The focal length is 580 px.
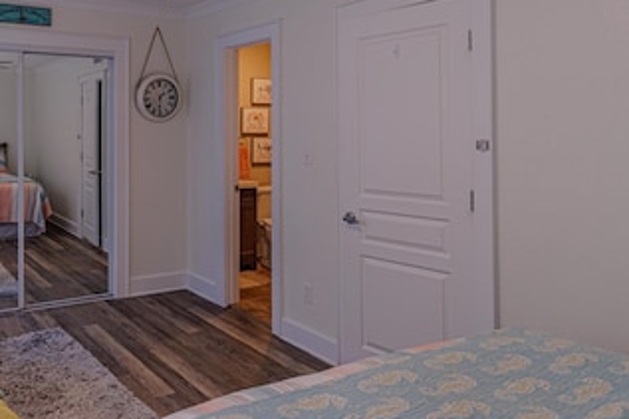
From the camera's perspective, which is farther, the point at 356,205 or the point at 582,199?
the point at 356,205

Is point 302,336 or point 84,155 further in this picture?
point 84,155

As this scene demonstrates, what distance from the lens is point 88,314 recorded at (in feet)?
13.9

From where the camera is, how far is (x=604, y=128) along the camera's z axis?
8.18 ft

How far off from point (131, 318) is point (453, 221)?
2440 mm

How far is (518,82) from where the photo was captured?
272cm

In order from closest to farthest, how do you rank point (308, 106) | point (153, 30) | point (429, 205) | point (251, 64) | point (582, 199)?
point (582, 199)
point (429, 205)
point (308, 106)
point (153, 30)
point (251, 64)

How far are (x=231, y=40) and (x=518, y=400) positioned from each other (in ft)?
10.9

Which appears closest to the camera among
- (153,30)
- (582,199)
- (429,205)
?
(582,199)

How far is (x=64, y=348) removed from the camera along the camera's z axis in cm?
354

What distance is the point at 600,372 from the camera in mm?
1895

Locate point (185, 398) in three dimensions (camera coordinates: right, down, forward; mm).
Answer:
(-697, 983, 3134)

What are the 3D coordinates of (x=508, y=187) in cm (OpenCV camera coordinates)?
(82, -12, 281)

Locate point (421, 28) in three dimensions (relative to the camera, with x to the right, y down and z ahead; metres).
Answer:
(0.52, -0.92, 3.03)

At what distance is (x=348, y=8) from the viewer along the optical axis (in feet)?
11.1

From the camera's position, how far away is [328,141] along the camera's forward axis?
3637 mm

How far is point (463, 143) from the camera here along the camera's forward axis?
2.94 metres

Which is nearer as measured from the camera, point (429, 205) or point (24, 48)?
point (429, 205)

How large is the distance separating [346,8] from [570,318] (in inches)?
75.4

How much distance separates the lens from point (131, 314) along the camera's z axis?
4.31m

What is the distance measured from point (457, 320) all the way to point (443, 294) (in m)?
0.13

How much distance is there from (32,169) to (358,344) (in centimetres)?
288

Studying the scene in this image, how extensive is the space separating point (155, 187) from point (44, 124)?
3.53 ft
